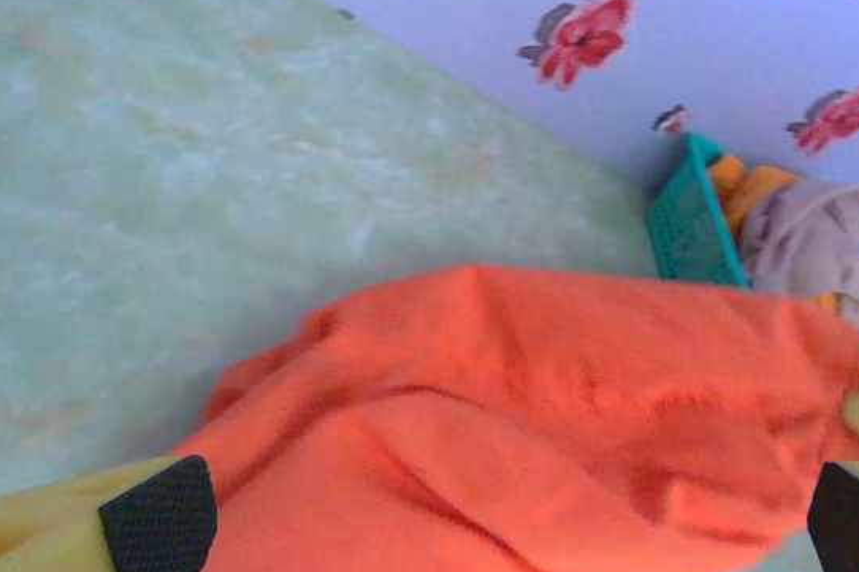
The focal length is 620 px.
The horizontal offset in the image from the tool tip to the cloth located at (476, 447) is 17 millimetres left.
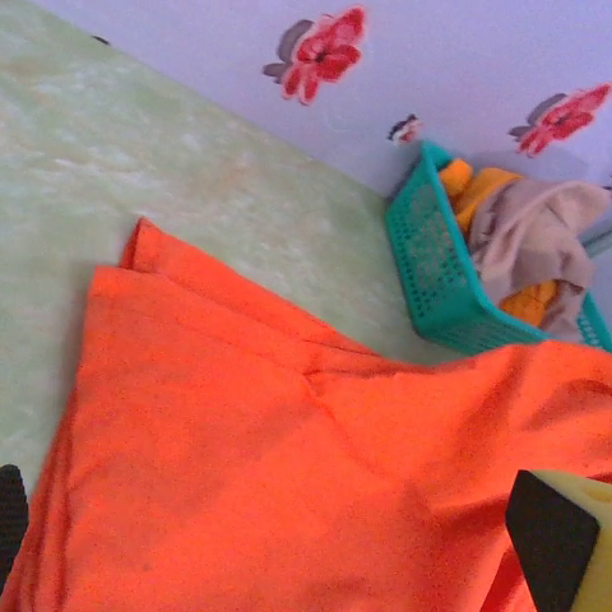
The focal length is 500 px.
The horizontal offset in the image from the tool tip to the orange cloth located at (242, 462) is 15 millimetres left.
